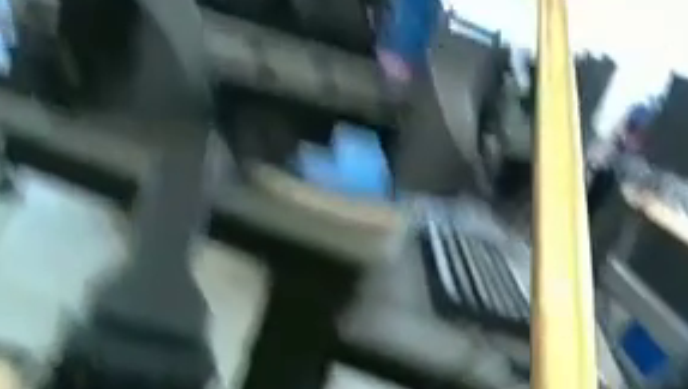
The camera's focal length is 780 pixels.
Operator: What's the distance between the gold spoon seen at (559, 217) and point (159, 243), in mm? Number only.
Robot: 420
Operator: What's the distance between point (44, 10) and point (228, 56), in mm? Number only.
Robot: 49
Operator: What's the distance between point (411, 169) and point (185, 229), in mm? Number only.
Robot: 318
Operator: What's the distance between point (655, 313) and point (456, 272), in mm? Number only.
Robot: 1584
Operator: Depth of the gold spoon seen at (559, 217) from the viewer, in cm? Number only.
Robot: 10.1
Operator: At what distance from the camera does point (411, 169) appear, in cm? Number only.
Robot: 21.5
